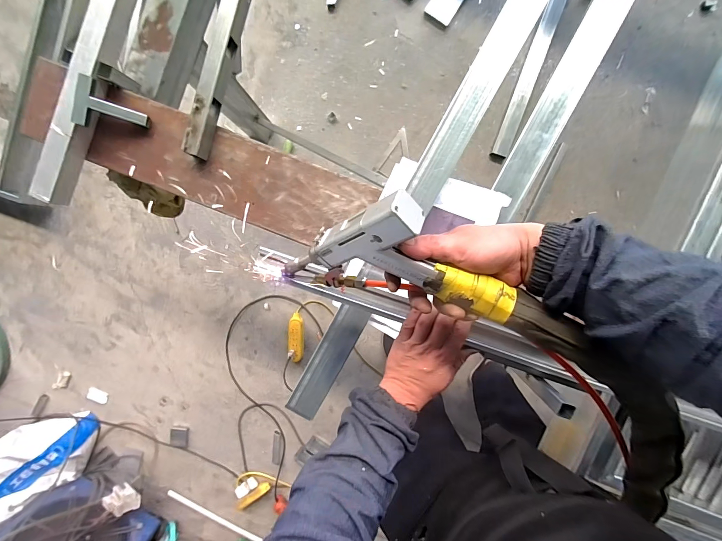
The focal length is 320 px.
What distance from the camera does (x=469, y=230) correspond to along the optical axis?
332 millimetres

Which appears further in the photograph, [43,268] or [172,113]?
[43,268]

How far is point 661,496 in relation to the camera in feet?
1.282

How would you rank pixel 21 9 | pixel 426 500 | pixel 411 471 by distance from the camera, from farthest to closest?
pixel 21 9 → pixel 411 471 → pixel 426 500

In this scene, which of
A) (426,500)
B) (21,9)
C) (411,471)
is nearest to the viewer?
(426,500)

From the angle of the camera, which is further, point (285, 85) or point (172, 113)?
point (285, 85)

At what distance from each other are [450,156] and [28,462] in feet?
5.586

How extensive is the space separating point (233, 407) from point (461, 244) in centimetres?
132.7

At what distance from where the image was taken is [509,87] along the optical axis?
1.195 meters

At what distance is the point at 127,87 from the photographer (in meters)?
0.606

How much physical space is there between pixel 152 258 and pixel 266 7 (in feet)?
3.528

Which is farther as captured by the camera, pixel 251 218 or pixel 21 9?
pixel 21 9

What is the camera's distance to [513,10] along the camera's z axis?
21.60 inches

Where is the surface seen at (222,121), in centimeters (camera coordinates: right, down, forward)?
(-51.0, -55.2, 119.2)

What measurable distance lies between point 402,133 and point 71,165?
0.995m

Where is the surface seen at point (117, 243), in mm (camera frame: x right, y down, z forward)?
(-955, -107, 1264)

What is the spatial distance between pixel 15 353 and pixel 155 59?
4.599 feet

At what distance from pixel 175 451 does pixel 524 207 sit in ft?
5.635

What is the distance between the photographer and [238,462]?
52.66 inches

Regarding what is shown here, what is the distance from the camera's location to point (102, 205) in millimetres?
1238

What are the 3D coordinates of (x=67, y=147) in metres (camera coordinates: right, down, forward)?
(-0.519, -0.217, 0.569)

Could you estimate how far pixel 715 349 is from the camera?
0.786 ft

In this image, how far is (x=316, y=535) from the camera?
0.322 m
